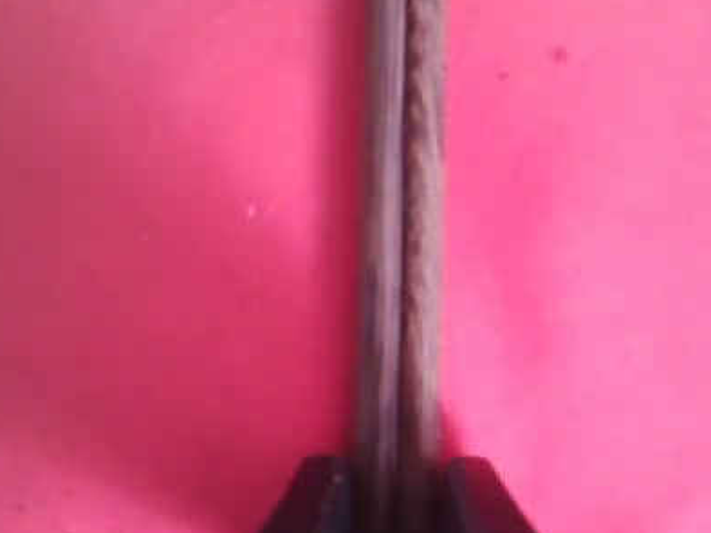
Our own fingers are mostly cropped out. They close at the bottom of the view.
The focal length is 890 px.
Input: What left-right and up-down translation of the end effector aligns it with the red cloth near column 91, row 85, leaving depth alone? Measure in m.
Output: 0.04m left and 0.05m up to line up with the red cloth.
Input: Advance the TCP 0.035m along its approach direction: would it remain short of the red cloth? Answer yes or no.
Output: No.
